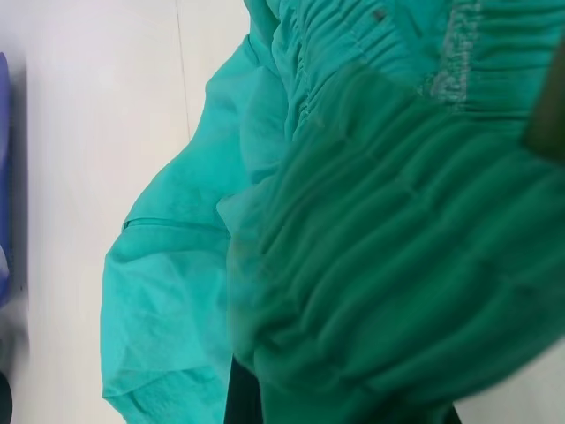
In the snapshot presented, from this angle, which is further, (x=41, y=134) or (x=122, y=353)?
(x=41, y=134)

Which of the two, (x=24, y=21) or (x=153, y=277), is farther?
(x=24, y=21)

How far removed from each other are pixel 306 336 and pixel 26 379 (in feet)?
1.41

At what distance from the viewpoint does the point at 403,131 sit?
81 mm

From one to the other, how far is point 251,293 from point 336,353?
22mm

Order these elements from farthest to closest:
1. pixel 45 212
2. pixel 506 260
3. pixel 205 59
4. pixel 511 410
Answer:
pixel 45 212
pixel 205 59
pixel 511 410
pixel 506 260

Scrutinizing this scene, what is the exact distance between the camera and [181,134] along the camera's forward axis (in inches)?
9.66

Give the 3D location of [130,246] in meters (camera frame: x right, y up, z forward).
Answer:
(-0.070, -0.015, 0.160)

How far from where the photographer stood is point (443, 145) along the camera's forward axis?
0.08 m

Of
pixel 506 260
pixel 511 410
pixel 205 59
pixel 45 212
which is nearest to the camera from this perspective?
pixel 506 260

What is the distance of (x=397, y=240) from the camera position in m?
0.07

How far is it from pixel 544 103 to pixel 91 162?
1.048ft

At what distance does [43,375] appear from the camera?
1.126 feet

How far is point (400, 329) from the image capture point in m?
0.06

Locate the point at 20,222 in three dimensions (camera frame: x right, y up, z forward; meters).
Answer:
(-0.275, -0.008, 0.360)

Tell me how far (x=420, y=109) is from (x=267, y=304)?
0.191 feet

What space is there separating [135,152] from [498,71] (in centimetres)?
25.1

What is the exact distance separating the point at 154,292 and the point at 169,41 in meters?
0.19

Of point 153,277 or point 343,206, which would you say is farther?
point 153,277

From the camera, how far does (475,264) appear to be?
0.06 metres

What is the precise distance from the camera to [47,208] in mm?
338

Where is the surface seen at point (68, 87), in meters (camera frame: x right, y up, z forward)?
(-0.201, 0.119, 0.321)

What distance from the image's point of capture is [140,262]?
0.489 feet
